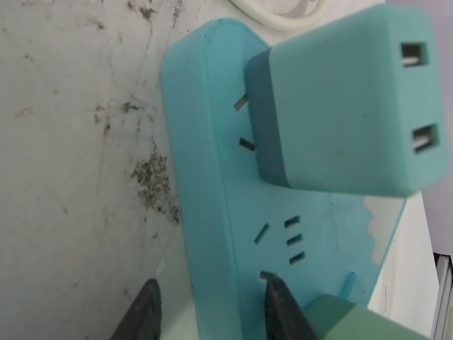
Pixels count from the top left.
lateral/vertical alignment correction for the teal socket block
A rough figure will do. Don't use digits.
right by three centimetres, up by seven centimetres
